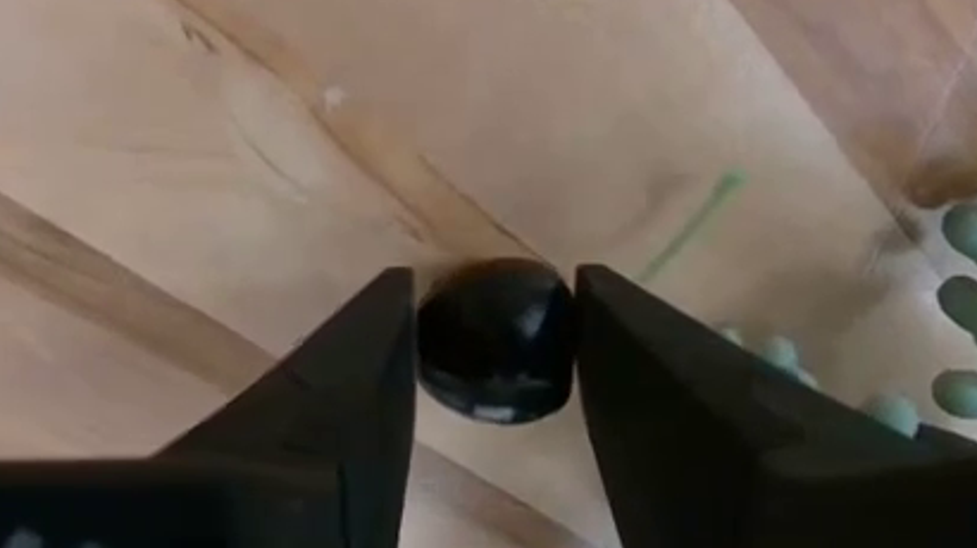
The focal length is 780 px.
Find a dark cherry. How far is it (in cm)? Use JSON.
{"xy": [499, 322], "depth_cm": 11.0}
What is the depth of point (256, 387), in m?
0.070
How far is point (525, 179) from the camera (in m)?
0.118
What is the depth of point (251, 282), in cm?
12.3
